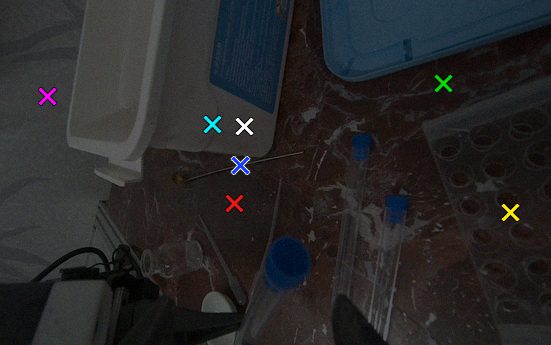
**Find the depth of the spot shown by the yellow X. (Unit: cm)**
17.7 cm.

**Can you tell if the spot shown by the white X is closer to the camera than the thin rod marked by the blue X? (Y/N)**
Y.

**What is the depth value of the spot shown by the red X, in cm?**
33.2 cm.

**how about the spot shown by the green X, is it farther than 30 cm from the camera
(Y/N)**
N.

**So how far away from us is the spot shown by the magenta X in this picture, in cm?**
51.7 cm.

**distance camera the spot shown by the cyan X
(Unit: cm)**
20.7 cm.

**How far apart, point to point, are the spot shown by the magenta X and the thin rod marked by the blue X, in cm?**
55.9 cm.

